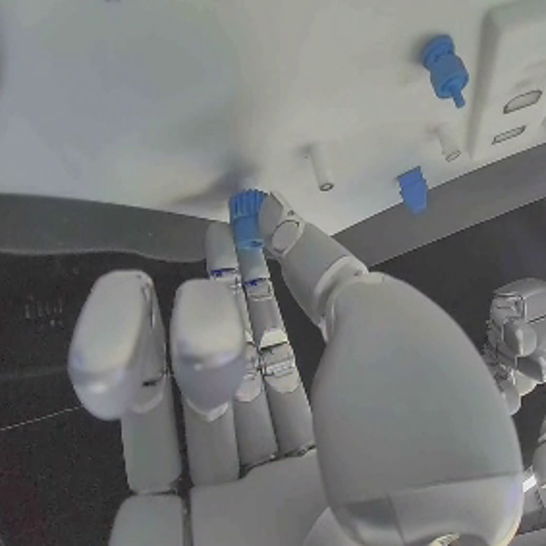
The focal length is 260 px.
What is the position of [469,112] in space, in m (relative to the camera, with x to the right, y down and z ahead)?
(0.105, -0.076, 0.108)

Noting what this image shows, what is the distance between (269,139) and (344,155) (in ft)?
0.16

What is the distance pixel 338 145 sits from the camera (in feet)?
0.42

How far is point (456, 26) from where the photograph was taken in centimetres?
6.1

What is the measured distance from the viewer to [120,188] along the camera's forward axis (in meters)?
0.11

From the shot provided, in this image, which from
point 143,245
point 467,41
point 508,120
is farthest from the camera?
point 143,245

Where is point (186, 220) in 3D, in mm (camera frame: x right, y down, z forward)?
(-57, -27, 167)

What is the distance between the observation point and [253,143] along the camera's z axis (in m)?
0.11

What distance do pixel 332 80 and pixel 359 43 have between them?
16 millimetres

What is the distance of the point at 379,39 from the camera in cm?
6.9

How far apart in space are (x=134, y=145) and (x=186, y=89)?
29 millimetres

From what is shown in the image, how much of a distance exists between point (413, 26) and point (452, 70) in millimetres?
19

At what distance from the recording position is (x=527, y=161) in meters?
0.18

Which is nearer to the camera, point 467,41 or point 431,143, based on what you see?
point 467,41

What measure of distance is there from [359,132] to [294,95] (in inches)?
1.81

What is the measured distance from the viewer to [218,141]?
0.10m

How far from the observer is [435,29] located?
0.06 meters

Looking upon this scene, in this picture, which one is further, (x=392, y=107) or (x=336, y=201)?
(x=336, y=201)

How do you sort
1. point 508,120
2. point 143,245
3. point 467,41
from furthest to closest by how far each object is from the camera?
1. point 143,245
2. point 508,120
3. point 467,41

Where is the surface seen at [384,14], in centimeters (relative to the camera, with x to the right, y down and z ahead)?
(3.0, -6.4, 6.0)

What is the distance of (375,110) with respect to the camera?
105 mm

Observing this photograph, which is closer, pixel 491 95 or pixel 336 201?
pixel 491 95

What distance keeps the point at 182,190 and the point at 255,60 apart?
0.230 ft
